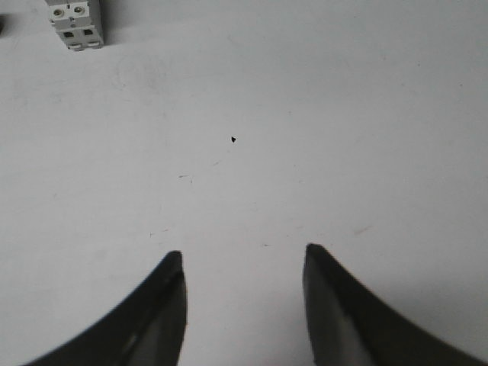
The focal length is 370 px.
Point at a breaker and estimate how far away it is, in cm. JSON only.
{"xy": [75, 21], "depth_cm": 33.8}
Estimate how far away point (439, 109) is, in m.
0.37
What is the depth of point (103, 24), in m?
0.39
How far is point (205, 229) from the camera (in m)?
0.32
